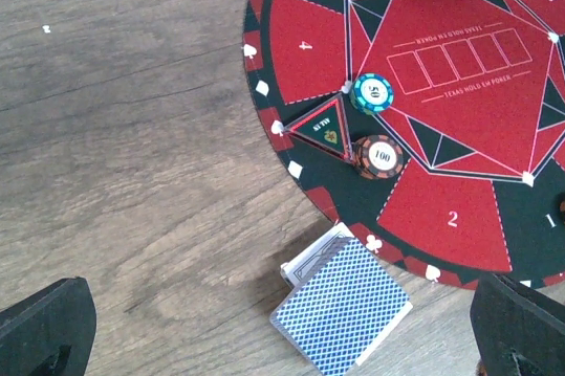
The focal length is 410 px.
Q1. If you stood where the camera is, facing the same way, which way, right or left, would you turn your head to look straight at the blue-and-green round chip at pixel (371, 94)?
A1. Right.

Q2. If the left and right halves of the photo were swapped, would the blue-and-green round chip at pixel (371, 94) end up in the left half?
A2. Yes.

